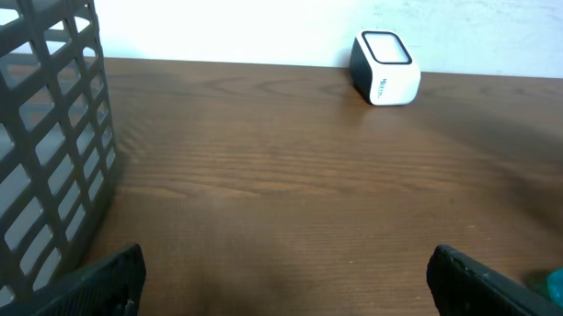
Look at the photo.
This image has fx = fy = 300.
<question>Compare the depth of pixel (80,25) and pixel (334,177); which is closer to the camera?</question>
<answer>pixel (80,25)</answer>
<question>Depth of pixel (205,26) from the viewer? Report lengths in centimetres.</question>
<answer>52.2</answer>
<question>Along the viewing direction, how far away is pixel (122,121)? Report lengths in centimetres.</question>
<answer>38.8</answer>
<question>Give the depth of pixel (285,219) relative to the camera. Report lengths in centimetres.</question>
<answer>29.1</answer>
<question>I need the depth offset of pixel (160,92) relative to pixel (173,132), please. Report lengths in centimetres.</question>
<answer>7.5</answer>
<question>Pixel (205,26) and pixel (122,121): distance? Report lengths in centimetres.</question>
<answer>24.0</answer>
